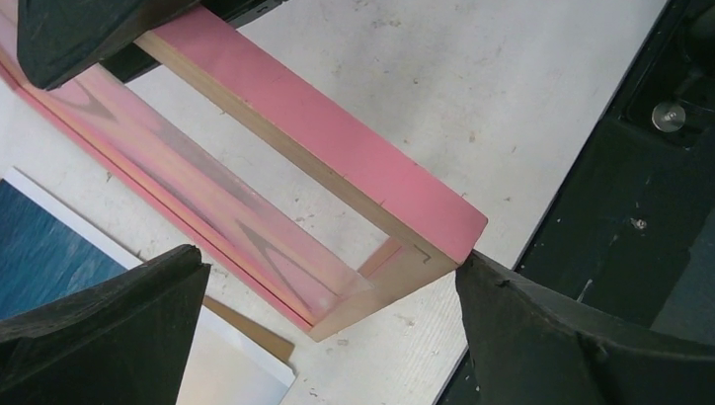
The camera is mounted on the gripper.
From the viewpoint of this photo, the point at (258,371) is forty-four centimetres away.
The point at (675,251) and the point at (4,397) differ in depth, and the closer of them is the point at (4,397).
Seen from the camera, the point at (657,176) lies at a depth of forty-two centimetres.
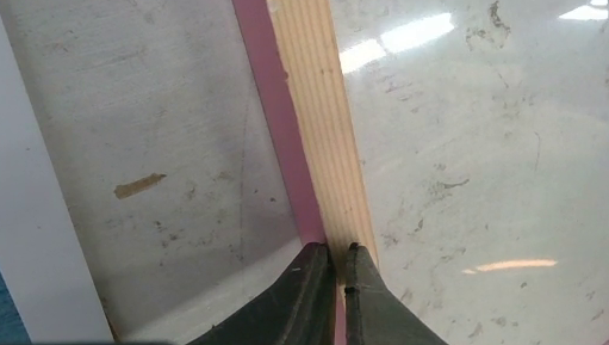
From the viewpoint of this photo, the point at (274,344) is eight centimetres away.
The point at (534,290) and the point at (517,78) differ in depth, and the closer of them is the point at (517,78).
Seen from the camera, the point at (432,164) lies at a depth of eighteen centimetres.
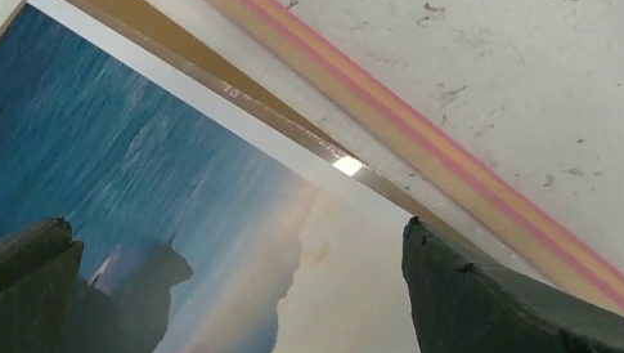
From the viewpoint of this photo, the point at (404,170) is thirty-eight centimetres away.
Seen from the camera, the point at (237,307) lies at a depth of thirty-seven centimetres.
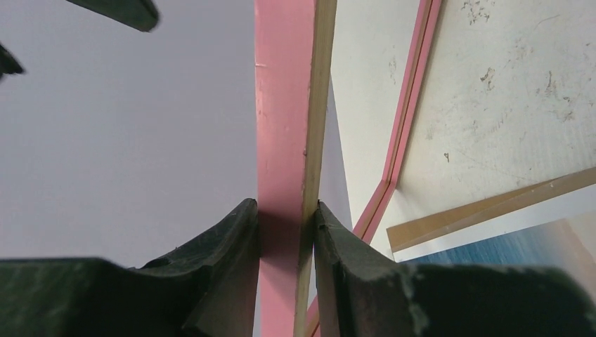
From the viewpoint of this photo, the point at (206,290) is six centimetres away.
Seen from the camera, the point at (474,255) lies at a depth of thirty-three centimetres.
